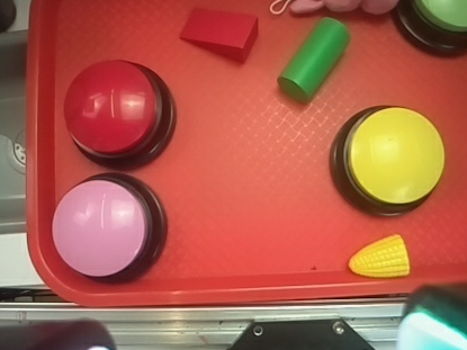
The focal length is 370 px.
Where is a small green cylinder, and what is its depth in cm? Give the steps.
Pixel: (313, 57)
Endpoints: (289, 96), (341, 22)
Size in pixels = √((341 - 289)² + (96 - 22)²) = 90 px
Real size ≈ 6.9 cm
Distance from the camera = focal length × real size / size in pixels = 370 × 6.9 / 90 = 28.4 cm
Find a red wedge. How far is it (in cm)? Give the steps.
Pixel: (221, 30)
Endpoints: (212, 52), (228, 11)
Size in pixels = √((228 - 212)² + (52 - 11)²) = 44 px
Real size ≈ 3.5 cm
Distance from the camera = focal length × real size / size in pixels = 370 × 3.5 / 44 = 29.4 cm
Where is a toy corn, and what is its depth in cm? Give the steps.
Pixel: (383, 259)
Endpoints: (349, 262), (407, 254)
Size in pixels = √((407 - 349)² + (262 - 254)²) = 59 px
Real size ≈ 4.5 cm
Distance from the camera = focal length × real size / size in pixels = 370 × 4.5 / 59 = 28.2 cm
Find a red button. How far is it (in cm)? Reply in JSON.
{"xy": [115, 108], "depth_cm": 27.4}
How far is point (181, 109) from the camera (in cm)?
30.7
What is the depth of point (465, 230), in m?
0.301
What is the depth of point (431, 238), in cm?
30.0
